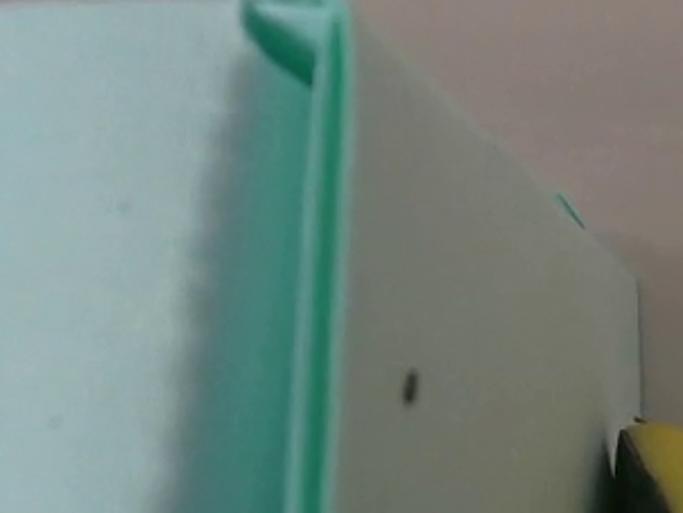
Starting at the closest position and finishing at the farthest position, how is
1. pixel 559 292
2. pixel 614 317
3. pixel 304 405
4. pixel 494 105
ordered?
1. pixel 304 405
2. pixel 559 292
3. pixel 614 317
4. pixel 494 105

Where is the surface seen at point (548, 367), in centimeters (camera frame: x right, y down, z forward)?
(1.9, 1.0, 8.3)

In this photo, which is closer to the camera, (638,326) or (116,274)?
(116,274)

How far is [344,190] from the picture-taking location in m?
0.051

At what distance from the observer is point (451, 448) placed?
63mm

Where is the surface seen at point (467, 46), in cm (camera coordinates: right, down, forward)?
(1.9, -3.3, 13.4)

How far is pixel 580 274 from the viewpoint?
0.096 metres

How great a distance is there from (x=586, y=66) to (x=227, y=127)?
8.9cm

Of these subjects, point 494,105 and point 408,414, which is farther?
point 494,105

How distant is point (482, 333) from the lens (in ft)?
0.225

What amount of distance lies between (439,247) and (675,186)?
71mm

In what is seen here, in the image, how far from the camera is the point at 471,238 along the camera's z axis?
0.223ft

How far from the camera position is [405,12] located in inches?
5.48

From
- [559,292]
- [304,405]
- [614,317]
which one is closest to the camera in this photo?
[304,405]

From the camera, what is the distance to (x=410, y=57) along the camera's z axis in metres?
0.138

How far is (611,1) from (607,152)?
0.075 ft

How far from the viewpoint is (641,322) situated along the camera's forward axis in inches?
4.77

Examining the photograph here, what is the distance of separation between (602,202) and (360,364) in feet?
0.268

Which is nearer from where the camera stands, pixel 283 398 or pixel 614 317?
pixel 283 398

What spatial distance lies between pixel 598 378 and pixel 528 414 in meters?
0.026

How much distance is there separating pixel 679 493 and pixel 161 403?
0.151 feet

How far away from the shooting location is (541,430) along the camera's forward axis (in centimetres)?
8.0

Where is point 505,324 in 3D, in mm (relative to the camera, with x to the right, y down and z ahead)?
(14, 6, 73)
